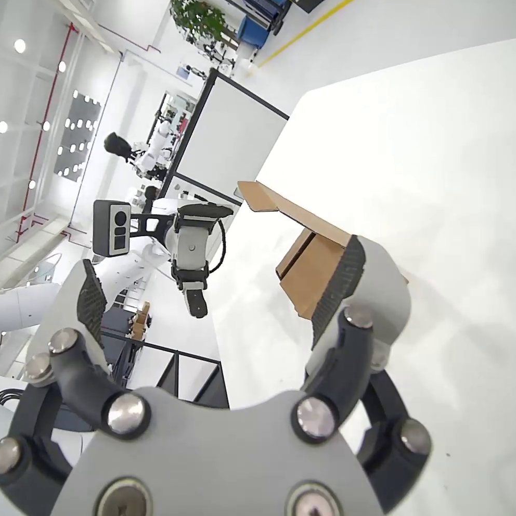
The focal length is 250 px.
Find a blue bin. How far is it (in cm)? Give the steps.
Location: (251, 31)
Opposite edges: (239, 26), (266, 39)
Apparent span = √((266 - 239)² + (39 - 26)²) = 30 px
Physical span ≈ 49.0 cm
Depth = focal length · physical span / apparent span = 250 · 49.0 / 30 = 408.3 cm
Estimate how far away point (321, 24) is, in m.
2.330
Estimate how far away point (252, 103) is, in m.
0.868
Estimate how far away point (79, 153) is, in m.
5.658
